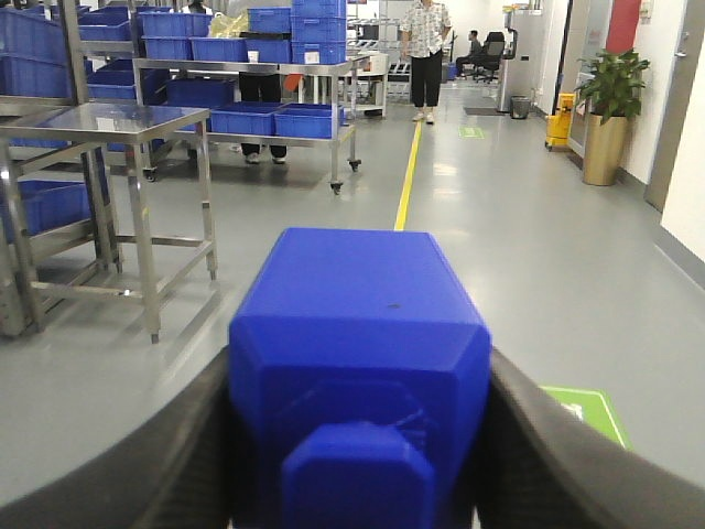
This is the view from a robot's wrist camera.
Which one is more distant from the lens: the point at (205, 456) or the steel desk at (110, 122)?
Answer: The steel desk at (110, 122)
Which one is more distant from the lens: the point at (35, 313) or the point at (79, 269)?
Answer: The point at (79, 269)
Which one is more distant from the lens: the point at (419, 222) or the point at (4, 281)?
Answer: The point at (419, 222)
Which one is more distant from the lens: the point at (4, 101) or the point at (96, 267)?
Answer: The point at (96, 267)
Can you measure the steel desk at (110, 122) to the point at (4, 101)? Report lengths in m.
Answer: 0.36m
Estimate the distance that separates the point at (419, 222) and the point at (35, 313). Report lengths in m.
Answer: 2.11m
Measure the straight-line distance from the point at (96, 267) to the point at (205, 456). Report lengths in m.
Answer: 2.68m
